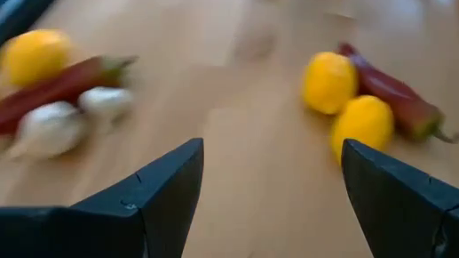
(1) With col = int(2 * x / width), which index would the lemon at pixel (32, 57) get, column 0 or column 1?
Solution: column 0
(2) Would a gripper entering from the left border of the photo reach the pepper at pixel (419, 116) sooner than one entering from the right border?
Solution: no
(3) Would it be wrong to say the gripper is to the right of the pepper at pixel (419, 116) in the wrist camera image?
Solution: yes
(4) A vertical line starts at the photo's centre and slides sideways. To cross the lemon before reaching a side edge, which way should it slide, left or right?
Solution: left
